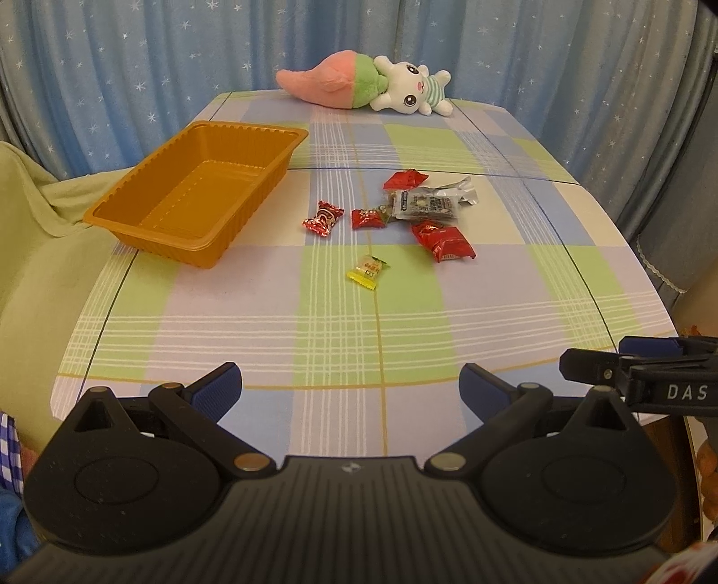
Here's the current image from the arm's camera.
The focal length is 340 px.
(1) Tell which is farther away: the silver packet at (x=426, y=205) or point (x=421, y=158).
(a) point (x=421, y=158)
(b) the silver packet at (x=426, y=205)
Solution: a
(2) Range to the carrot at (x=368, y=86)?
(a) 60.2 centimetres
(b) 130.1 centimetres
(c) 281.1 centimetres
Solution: a
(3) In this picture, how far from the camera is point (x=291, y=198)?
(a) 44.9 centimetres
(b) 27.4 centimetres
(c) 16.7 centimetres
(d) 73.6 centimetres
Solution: a
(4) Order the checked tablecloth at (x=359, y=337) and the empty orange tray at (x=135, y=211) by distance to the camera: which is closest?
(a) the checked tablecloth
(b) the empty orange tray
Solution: a
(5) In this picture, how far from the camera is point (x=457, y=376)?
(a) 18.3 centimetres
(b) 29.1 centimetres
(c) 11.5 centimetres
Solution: b
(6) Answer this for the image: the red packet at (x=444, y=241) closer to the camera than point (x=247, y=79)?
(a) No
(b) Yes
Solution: b
